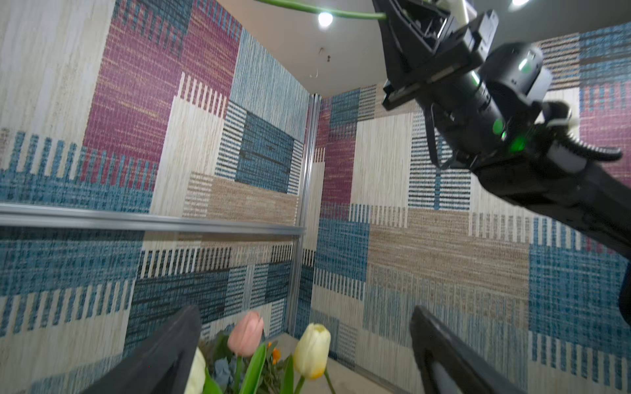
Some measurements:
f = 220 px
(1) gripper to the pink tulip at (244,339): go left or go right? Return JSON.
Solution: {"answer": "left"}
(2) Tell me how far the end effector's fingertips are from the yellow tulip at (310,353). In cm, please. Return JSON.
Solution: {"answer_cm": 14.9}
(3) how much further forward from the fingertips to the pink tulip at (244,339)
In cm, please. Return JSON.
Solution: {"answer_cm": 8.4}
